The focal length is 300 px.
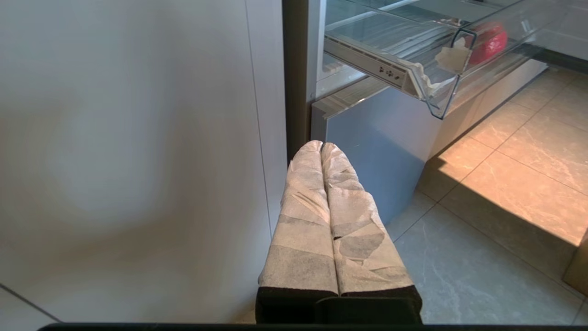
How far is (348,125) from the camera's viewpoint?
25.36 inches

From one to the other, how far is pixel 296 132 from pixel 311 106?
78mm

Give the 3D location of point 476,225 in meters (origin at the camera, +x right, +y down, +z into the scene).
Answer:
(0.829, 0.271, 1.345)

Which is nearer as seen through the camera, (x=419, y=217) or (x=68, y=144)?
(x=68, y=144)

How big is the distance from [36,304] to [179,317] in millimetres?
377

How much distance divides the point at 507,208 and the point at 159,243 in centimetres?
152.3

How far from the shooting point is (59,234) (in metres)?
0.449

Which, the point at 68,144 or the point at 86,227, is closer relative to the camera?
the point at 68,144

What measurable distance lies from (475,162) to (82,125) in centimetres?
176.8

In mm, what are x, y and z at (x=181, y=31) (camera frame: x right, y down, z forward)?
(-148, -177, 399)

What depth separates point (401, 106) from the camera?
0.770m

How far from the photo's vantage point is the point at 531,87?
7.083 ft

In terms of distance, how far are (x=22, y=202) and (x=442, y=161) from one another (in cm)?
169.7

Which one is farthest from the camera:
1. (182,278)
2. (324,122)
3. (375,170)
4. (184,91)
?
(375,170)

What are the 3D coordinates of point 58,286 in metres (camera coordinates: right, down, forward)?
(-0.393, 0.203, 0.500)

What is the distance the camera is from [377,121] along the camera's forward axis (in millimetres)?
722

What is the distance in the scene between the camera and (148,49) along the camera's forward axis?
15.17 inches

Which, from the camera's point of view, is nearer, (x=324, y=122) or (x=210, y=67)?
(x=210, y=67)

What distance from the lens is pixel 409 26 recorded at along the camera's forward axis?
764mm

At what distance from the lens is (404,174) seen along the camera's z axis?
109.2cm

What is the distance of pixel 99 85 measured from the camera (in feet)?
1.222

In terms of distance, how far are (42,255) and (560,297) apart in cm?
157.9

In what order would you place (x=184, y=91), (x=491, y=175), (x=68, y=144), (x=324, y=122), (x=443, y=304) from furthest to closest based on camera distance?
(x=491, y=175)
(x=443, y=304)
(x=324, y=122)
(x=184, y=91)
(x=68, y=144)
